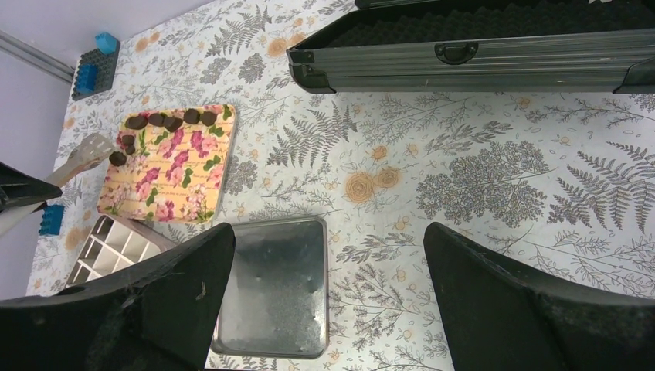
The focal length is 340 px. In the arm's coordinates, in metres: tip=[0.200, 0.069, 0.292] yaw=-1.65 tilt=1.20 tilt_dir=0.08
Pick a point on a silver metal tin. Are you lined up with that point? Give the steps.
Silver metal tin: pixel (271, 324)
Going straight down, the gripper lands at: (421, 268)
Error right in the picture ≈ -0.208 m
Error up in the picture ≈ -0.071 m
Picture right, in the arm's axes = (cos(yaw), sin(yaw)) = (cos(-1.65), sin(-1.65)) = (-0.079, -0.997)
Picture up, in the arm's axes = (-sin(yaw), cos(yaw)) = (0.997, -0.079)
Move = error right × picture right + error up × picture up = -0.208 × (-0.079, -0.997) + (-0.071) × (0.997, -0.079) = (-0.054, 0.213) m
New position = tip + move = (0.200, 0.069) + (-0.054, 0.213) = (0.146, 0.282) m
Length of the move = √((-0.054)² + 0.213²) = 0.220 m
Lined up (within 0.02 m)? 0.220 ≥ 0.02, so no
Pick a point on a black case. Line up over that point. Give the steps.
Black case: pixel (446, 45)
Going straight down, the gripper lands at: (421, 268)
Error right in the picture ≈ 0.059 m
Error up in the picture ≈ 0.165 m
Picture right, in the arm's axes = (cos(yaw), sin(yaw)) = (cos(-1.65), sin(-1.65)) = (-0.079, -0.997)
Picture up, in the arm's axes = (-sin(yaw), cos(yaw)) = (0.997, -0.079)
Move = error right × picture right + error up × picture up = 0.059 × (-0.079, -0.997) + 0.165 × (0.997, -0.079) = (0.160, -0.072) m
New position = tip + move = (0.200, 0.069) + (0.160, -0.072) = (0.360, -0.003) m
Length of the move = √(0.160² + (-0.072)²) = 0.175 m
Lined up to begin with (within 0.02 m)? 0.175 ≥ 0.02, so no
